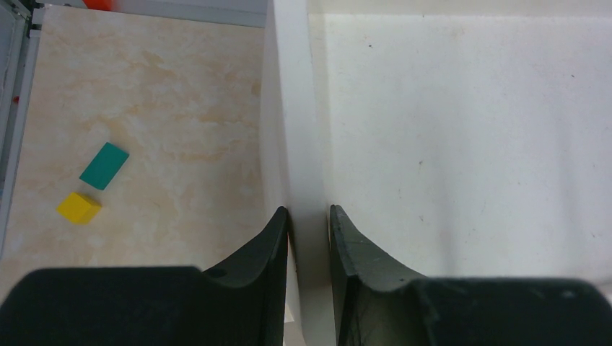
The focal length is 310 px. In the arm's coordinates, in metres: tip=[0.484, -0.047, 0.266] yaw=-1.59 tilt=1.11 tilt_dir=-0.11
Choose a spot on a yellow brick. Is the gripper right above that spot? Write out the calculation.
Yellow brick: pixel (79, 208)
Going straight down, the gripper lands at: (311, 213)
Offset right in the picture ≈ -0.210 m
Offset up in the picture ≈ 0.023 m
Picture right, in the arm's axes = (cos(yaw), sin(yaw)) = (cos(-1.59), sin(-1.59)) = (-0.019, -1.000)
Picture up, in the arm's axes = (-sin(yaw), cos(yaw)) = (1.000, -0.019)
Move = offset right · picture right + offset up · picture up = -0.210 · (-0.019, -1.000) + 0.023 · (1.000, -0.019) = (0.027, 0.210) m
New position = tip + move = (0.484, -0.047) + (0.027, 0.210) = (0.511, 0.163) m
Length of the move = √(0.027² + 0.210²) = 0.212 m
Lined up (within 0.02 m)? 0.212 ≥ 0.02, so no
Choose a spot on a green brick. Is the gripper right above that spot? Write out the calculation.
Green brick: pixel (107, 162)
Going straight down, the gripper lands at: (311, 213)
Offset right in the picture ≈ -0.196 m
Offset up in the picture ≈ 0.077 m
Picture right, in the arm's axes = (cos(yaw), sin(yaw)) = (cos(-1.59), sin(-1.59)) = (-0.019, -1.000)
Picture up, in the arm's axes = (-sin(yaw), cos(yaw)) = (1.000, -0.019)
Move = offset right · picture right + offset up · picture up = -0.196 · (-0.019, -1.000) + 0.077 · (1.000, -0.019) = (0.081, 0.195) m
New position = tip + move = (0.484, -0.047) + (0.081, 0.195) = (0.565, 0.148) m
Length of the move = √(0.081² + 0.195²) = 0.211 m
Lined up (within 0.02 m)? 0.211 ≥ 0.02, so no
